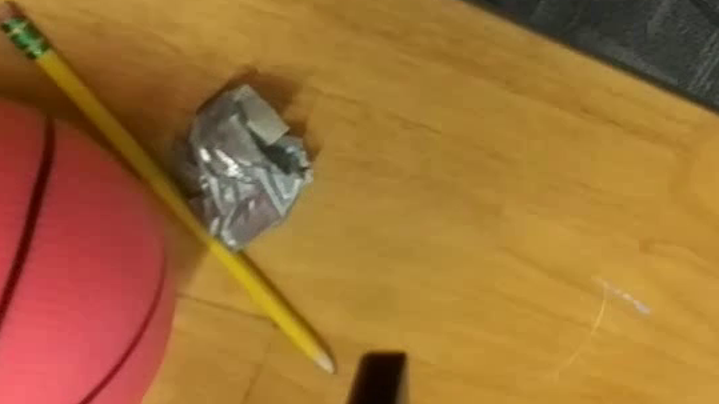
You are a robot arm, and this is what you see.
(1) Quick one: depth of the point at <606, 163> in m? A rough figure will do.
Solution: Around 0.39m.
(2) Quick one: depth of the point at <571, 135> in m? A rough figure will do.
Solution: Around 0.38m.
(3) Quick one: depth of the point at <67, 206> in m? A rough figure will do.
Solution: Around 0.27m.
